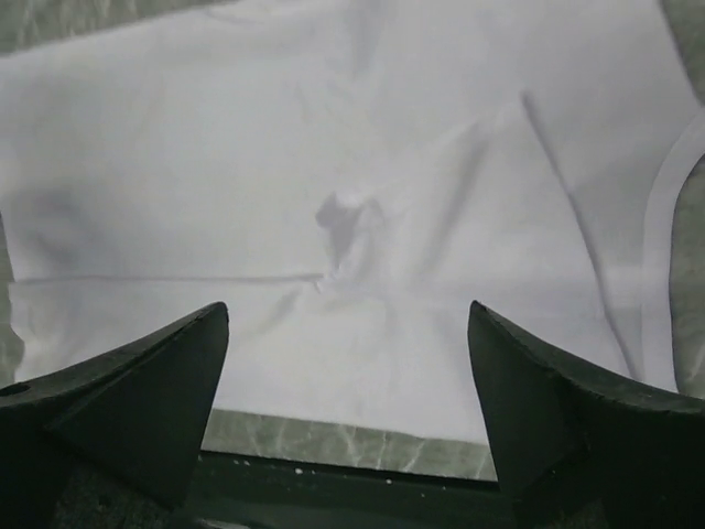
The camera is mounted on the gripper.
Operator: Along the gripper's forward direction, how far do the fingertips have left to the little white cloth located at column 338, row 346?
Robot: 8.0 cm
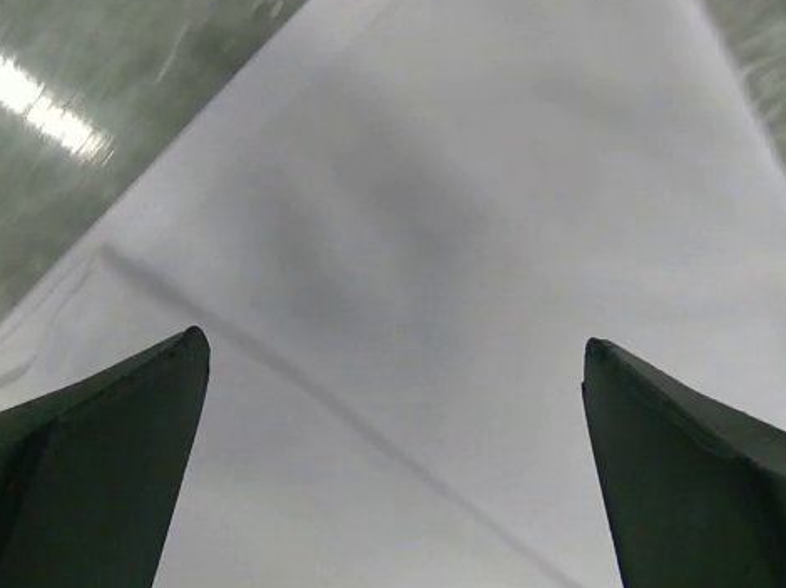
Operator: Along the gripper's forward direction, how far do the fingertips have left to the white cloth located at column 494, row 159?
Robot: 10.9 cm
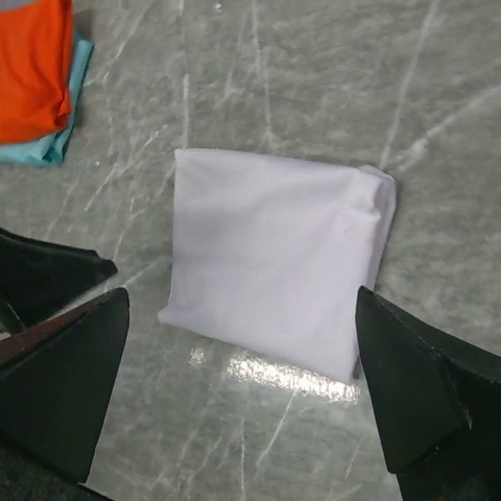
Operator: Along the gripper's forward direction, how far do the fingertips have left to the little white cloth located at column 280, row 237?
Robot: 18.4 cm
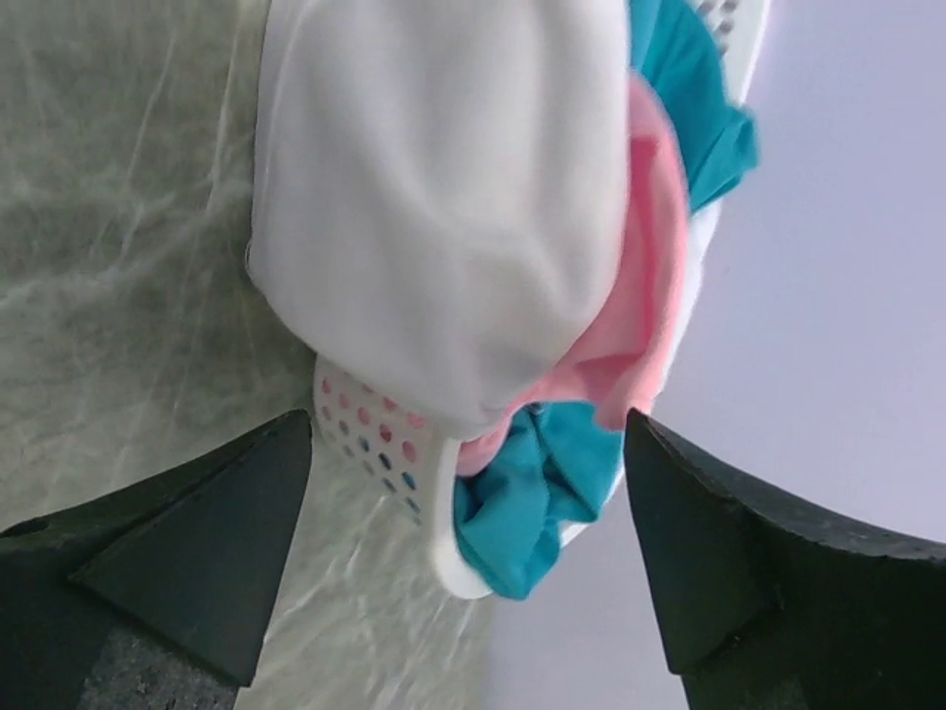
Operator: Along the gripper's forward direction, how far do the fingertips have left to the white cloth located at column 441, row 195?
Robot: 4.2 cm
